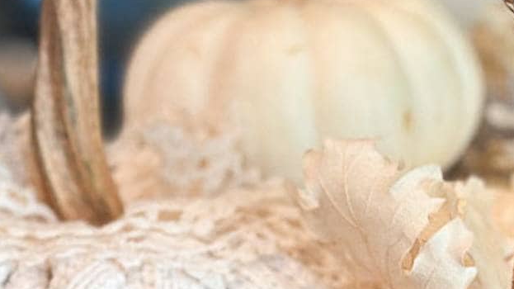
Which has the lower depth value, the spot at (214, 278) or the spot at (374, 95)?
spot at (214, 278)
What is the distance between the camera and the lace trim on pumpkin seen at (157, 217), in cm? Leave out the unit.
66.8
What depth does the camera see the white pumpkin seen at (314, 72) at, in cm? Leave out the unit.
75.6
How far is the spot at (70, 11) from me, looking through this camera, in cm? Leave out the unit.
67.3
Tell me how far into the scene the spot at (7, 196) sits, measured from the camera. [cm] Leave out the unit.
69.6
